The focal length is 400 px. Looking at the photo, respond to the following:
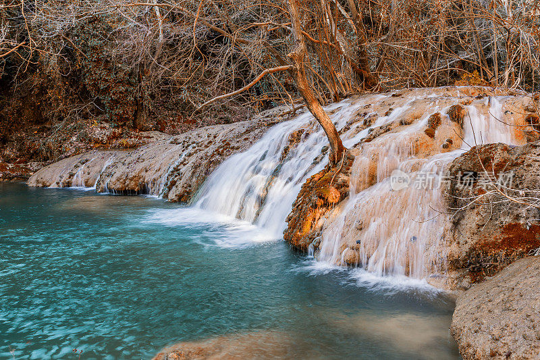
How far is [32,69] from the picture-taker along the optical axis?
60.4 feet

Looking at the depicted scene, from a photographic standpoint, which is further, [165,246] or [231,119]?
[231,119]

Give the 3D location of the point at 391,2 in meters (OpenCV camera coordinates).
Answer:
(3.74, -5.48, 12.20)

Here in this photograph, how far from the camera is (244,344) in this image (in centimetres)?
352

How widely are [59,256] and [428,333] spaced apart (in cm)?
533

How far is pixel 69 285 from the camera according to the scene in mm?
4996

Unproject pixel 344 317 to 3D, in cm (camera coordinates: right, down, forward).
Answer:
(75, 139, 398)

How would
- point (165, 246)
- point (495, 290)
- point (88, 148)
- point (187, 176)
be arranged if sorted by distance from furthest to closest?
point (88, 148), point (187, 176), point (165, 246), point (495, 290)

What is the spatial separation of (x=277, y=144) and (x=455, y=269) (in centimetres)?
574

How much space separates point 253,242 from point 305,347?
335 cm

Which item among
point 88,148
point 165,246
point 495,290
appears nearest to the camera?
point 495,290

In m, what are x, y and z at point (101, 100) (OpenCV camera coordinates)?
(-7.74, -3.66, 18.19)

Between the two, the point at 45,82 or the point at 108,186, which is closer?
the point at 108,186

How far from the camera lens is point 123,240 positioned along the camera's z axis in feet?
22.9

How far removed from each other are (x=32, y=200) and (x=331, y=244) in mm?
9672

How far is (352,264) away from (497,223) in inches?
71.7

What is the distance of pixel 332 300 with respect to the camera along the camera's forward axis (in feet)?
14.3

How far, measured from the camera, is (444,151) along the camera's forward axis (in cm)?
636

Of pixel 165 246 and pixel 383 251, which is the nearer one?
pixel 383 251

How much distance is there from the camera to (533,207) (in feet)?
14.0

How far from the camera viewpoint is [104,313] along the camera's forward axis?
4.20m

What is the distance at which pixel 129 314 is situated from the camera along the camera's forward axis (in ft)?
13.7

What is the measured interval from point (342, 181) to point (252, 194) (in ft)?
9.11
